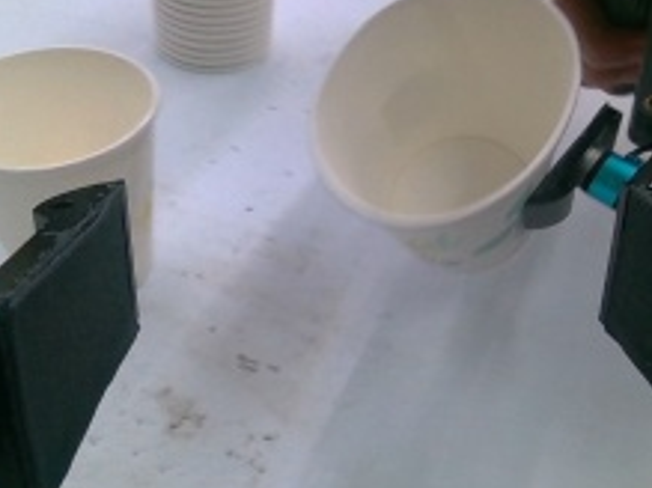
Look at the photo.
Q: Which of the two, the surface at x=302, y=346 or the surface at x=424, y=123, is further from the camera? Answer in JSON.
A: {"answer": "surface at x=302, y=346"}
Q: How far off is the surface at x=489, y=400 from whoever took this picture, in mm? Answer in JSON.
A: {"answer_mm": 245}
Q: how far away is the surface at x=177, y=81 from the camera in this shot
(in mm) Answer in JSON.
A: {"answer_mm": 368}
